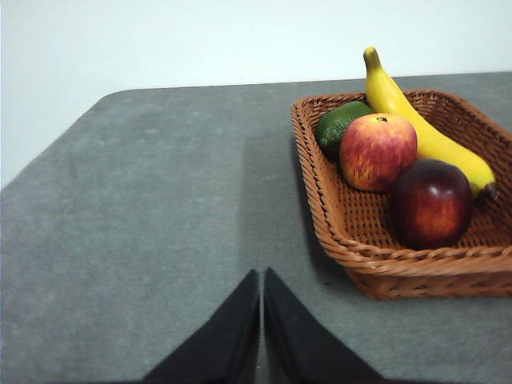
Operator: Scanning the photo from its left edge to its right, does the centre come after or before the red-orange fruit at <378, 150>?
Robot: Before.
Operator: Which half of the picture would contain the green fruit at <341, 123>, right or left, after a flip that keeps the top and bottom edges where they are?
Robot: Left.
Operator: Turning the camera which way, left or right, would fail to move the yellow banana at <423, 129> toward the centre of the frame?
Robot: Left.
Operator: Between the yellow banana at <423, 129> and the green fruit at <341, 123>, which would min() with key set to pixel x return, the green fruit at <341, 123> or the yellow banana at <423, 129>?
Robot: The green fruit.
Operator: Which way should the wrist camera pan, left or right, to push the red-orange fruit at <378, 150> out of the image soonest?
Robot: Left.
